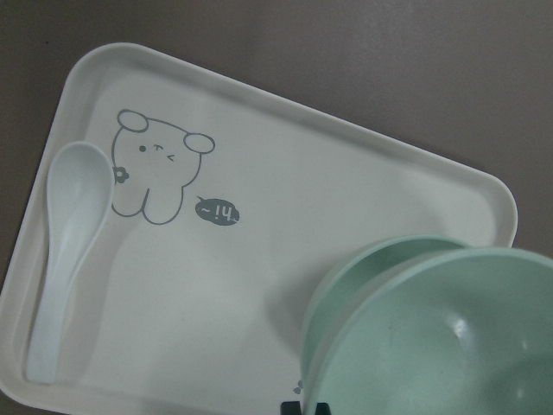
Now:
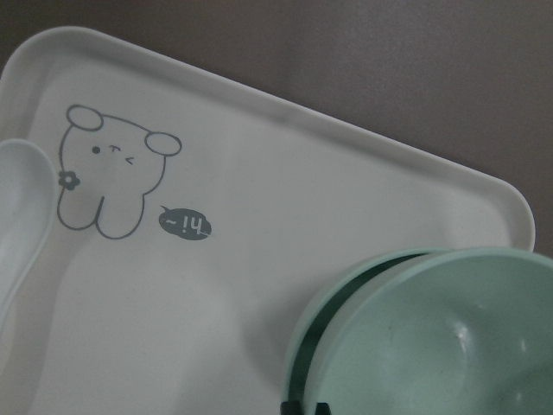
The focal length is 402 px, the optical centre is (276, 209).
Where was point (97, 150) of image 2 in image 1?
[143, 149]
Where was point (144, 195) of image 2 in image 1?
[183, 187]
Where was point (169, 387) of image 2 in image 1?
[204, 348]
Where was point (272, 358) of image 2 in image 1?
[290, 325]
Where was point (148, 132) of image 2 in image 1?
[186, 133]
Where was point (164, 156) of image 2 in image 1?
[200, 153]
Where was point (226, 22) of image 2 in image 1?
[253, 36]
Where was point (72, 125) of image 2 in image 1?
[122, 127]
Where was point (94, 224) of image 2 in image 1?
[141, 212]
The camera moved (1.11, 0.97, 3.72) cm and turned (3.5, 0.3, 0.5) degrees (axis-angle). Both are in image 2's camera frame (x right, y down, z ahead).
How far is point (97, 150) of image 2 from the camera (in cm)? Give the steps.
In image 1: (143, 149)
Lens distortion: small
Corrected for the turn = (143, 149) rotated by (-3.5, -0.3, -0.5) degrees = (141, 175)
Disparity in x = 141 - 97 = 44 px
Pixels from centre = 141 - 276 = -135 px
Depth = (focal length · move right - pixels from centre · move ahead) / disparity = (402 · 1.11 - (-135) · 3.72) / 44 = (446.22 - (-502.2)) / 44 = 948.42 / 44 = 21.6 cm
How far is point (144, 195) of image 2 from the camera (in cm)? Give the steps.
In image 1: (183, 187)
Lens distortion: small
Corrected for the turn = (183, 187) rotated by (-3.5, -0.3, -0.5) degrees = (181, 212)
Disparity in x = 181 - 144 = 37 px
Pixels from centre = 181 - 276 = -95 px
Depth = (focal length · move right - pixels from centre · move ahead) / disparity = (402 · 1.11 - (-95) · 3.72) / 37 = (446.22 - (-353.4)) / 37 = 799.62 / 37 = 21.6 cm
